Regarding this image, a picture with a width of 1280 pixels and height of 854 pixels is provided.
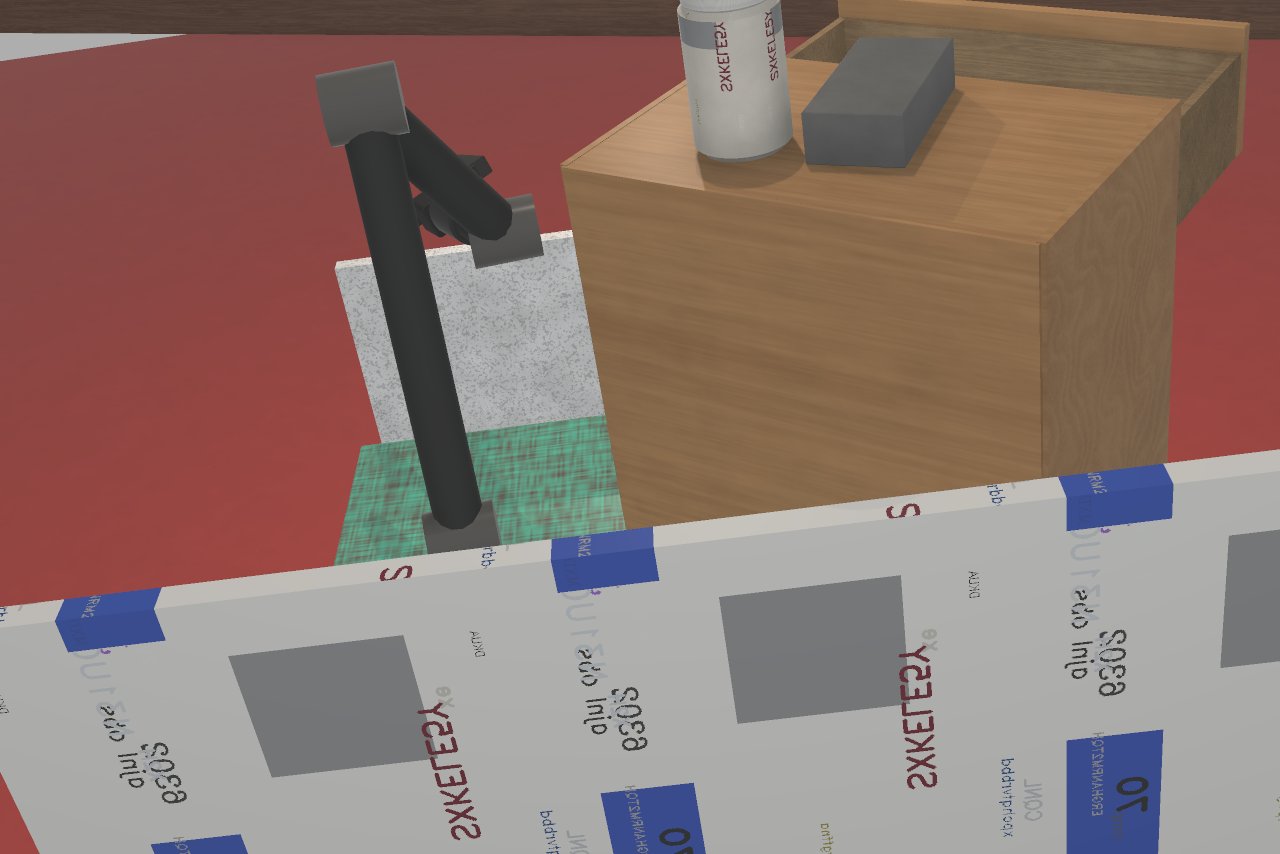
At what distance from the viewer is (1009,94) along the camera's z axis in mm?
1322

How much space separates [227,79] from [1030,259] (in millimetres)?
4779

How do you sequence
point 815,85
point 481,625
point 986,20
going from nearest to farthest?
point 481,625 < point 815,85 < point 986,20

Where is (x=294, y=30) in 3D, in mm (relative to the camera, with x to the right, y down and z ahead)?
(-1214, -1393, 5773)

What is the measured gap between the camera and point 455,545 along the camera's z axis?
1.56 metres

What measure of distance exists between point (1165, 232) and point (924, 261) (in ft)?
0.85

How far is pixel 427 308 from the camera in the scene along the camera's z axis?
1492 millimetres

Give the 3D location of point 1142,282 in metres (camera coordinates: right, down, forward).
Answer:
(0.393, -0.113, 1.285)

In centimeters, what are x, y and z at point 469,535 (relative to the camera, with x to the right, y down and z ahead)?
(-16.2, 10.3, 156.4)

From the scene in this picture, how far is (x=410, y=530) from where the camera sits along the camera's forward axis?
1.85 metres

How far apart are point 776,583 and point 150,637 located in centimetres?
36.3

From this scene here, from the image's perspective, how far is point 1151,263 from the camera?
50.89 inches

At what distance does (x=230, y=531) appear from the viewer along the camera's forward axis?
3.20 meters

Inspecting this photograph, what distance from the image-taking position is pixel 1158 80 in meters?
1.45

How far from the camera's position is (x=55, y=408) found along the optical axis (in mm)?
3725

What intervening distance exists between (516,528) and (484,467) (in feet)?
0.45

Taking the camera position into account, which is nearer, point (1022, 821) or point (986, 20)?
point (1022, 821)

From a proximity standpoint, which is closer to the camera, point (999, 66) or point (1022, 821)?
point (1022, 821)

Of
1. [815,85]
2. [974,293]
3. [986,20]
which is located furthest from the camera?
[986,20]

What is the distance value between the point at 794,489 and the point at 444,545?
0.38 metres

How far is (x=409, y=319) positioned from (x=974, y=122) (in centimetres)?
53.1

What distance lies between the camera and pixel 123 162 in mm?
4967

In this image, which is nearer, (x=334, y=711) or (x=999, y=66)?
(x=334, y=711)
